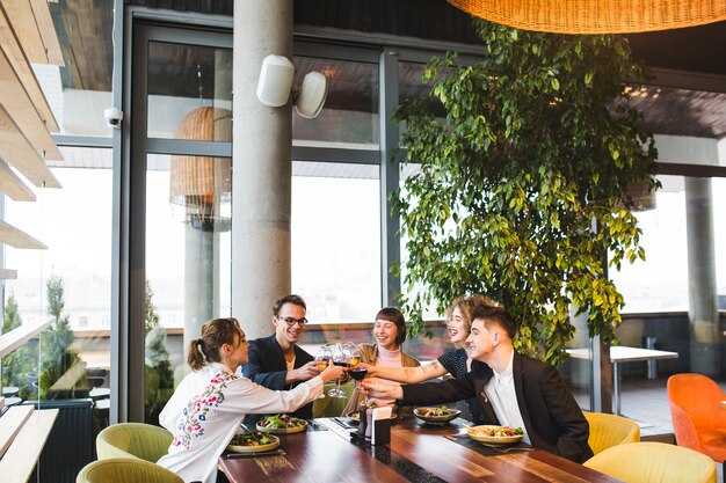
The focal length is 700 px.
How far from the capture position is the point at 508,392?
3301 millimetres

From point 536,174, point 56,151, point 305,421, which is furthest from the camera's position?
point 536,174

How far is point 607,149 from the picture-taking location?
15.5 feet

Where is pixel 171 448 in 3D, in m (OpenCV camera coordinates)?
(-0.82, 0.88, 3.00)

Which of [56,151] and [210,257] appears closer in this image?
[56,151]

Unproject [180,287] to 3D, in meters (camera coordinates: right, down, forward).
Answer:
(-1.31, 0.33, 5.05)

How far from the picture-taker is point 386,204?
5.50 m

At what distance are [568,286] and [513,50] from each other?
5.28ft

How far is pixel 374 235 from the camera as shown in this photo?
556 centimetres

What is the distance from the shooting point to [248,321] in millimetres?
4625

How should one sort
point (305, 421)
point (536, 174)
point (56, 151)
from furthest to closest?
point (536, 174), point (305, 421), point (56, 151)

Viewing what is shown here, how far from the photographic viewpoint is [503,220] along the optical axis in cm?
443

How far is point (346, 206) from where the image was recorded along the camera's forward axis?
217 inches

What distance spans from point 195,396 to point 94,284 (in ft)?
7.26

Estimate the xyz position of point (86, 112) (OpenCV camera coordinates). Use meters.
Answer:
(-1.91, -0.89, 4.86)

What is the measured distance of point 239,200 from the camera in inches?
186

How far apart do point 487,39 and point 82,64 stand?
2.80 m

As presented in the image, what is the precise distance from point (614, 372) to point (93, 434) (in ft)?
14.0

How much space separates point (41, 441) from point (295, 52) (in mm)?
3451

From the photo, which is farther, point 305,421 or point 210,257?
point 210,257

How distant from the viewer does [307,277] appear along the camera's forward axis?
541 cm

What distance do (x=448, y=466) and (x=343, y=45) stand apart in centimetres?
379
